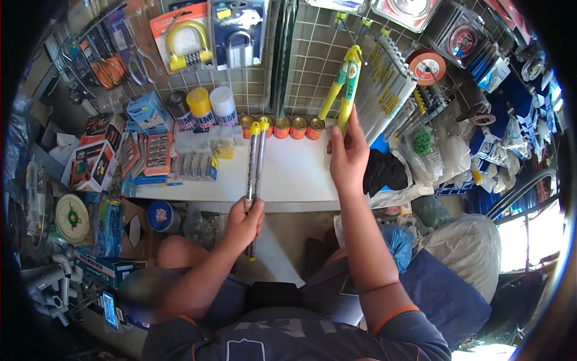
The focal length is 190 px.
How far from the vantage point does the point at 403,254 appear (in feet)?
1.911

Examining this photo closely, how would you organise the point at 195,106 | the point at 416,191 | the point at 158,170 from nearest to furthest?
the point at 195,106, the point at 158,170, the point at 416,191

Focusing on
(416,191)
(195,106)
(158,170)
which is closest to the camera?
(195,106)

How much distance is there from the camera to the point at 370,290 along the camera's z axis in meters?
0.303

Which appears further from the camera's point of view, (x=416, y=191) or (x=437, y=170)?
(x=416, y=191)

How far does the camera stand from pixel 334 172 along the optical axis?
33.0cm

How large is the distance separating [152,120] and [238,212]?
1.362 feet

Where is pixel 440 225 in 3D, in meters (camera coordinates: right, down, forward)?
(0.831, 0.269, 0.738)

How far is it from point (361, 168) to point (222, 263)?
33.6 centimetres

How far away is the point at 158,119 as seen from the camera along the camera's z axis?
45.4cm

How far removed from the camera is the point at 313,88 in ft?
1.702

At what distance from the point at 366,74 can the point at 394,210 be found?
0.631 m

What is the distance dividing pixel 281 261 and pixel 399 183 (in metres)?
0.625

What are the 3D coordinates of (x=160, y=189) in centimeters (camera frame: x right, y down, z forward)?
(-43.2, 4.6, 51.3)

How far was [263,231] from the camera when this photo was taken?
87.1 centimetres

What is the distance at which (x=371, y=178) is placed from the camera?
0.524 m

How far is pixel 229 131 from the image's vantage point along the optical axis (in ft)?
1.655

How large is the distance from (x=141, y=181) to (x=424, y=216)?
131.8 centimetres

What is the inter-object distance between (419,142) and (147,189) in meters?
0.968

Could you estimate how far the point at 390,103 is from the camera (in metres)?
0.302

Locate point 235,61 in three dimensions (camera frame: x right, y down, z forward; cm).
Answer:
(-9.3, -20.1, 27.0)

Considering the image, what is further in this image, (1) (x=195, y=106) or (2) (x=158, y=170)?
(2) (x=158, y=170)
